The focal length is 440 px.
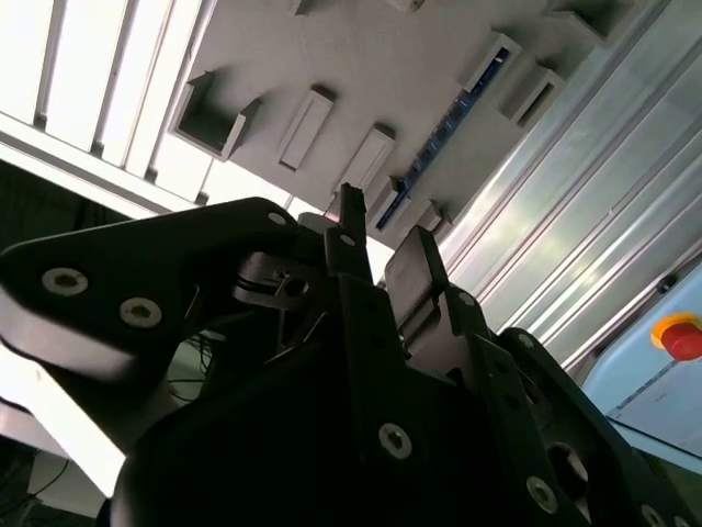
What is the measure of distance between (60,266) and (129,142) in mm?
269

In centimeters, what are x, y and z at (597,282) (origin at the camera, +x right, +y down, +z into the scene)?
(20.5, 1.9, 35.7)

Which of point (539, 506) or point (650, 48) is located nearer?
point (539, 506)

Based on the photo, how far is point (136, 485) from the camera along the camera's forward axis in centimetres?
5.3

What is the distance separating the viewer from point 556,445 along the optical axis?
102mm

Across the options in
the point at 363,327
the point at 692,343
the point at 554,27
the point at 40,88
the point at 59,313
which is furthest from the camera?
the point at 692,343

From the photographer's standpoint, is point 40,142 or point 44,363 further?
point 40,142

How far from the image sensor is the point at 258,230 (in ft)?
0.345

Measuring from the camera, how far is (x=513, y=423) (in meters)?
0.081

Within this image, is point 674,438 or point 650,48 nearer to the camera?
point 650,48

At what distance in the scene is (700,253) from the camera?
337 mm

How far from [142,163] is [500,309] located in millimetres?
308

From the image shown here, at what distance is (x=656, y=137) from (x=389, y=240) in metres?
0.197

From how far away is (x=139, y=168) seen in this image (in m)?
0.314

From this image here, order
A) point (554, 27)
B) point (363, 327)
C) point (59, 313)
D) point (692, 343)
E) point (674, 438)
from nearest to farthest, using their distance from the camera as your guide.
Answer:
point (59, 313), point (363, 327), point (554, 27), point (692, 343), point (674, 438)

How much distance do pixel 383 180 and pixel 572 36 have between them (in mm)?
144

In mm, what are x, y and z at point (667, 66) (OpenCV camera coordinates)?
(201, -122, 272)

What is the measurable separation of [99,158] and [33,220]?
1127 millimetres

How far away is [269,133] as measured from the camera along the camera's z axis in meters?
0.293

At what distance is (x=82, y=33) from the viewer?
0.879 feet

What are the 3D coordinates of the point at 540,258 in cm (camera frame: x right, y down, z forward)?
(15.3, -0.1, 34.7)

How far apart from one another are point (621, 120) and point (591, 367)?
210mm

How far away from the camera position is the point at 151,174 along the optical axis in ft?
1.043
